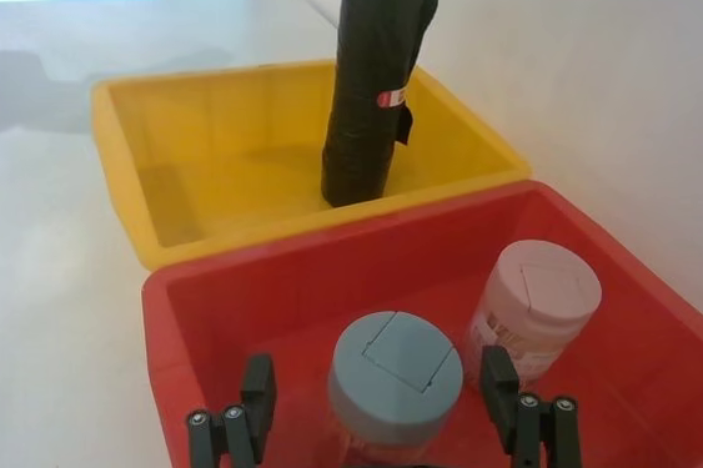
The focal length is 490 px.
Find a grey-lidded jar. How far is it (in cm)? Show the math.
Pixel: (397, 373)
Edges: (328, 390), (460, 385)
Size in the image = √((460 − 328)² + (390 − 385)²) = 132 px
Actual size ≈ 4.9 cm
Depth = focal length × actual size / size in the image = 490 × 4.9 / 132 = 18.2 cm
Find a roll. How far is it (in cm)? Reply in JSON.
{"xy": [371, 80], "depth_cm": 29.5}
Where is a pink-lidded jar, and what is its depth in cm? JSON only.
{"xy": [535, 305], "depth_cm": 21.4}
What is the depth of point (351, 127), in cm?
31.8
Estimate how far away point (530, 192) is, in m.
0.29
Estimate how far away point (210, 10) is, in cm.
59.1
